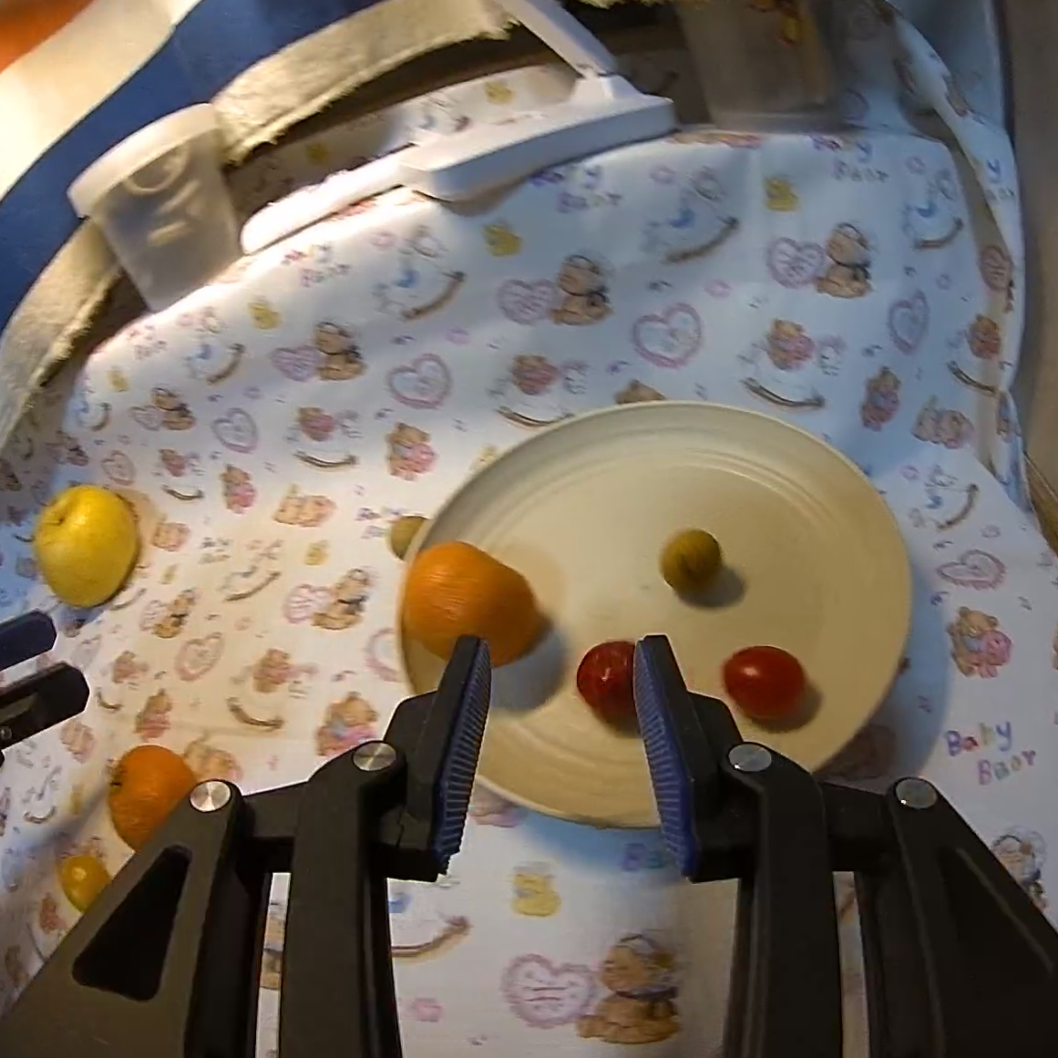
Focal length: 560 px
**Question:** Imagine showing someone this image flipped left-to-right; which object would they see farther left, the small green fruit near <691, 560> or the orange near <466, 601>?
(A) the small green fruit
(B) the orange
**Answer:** (A) the small green fruit

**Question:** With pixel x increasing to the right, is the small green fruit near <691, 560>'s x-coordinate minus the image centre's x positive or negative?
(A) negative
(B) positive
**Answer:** (B) positive

